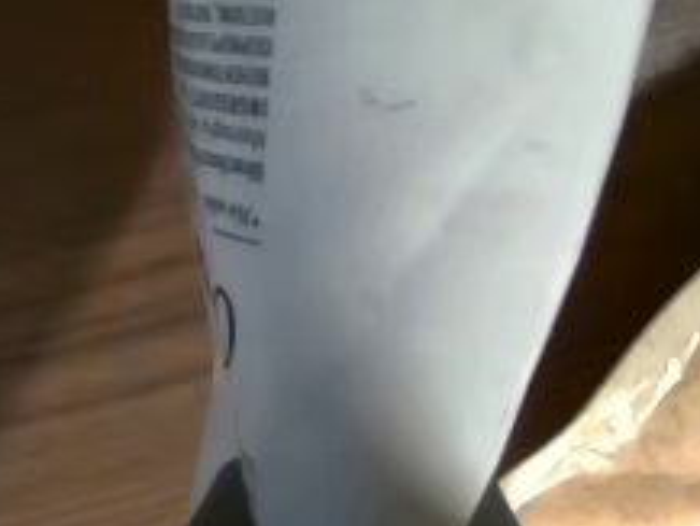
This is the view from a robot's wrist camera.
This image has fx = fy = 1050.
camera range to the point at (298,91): 6.4 cm.
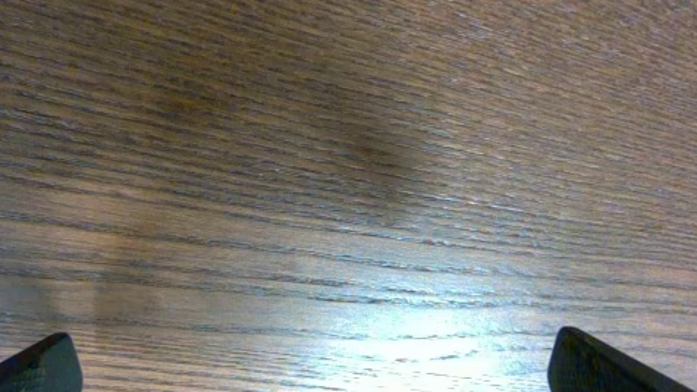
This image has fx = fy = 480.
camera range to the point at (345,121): 10.9 cm.
